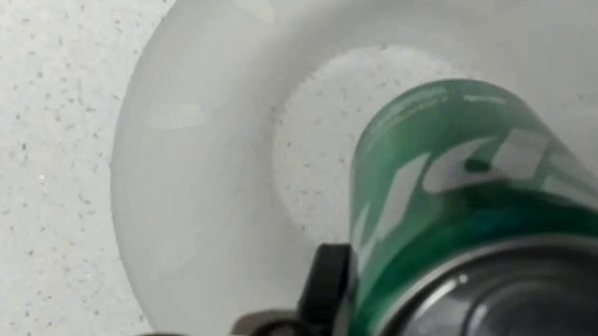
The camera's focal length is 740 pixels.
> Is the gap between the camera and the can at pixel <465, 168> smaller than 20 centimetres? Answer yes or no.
yes
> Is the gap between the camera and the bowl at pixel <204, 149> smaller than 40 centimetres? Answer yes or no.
yes
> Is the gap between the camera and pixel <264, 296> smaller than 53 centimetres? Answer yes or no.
yes
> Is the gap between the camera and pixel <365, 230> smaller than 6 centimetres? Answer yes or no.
no
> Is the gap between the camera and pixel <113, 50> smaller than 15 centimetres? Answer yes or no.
no
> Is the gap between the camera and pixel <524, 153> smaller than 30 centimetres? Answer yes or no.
yes
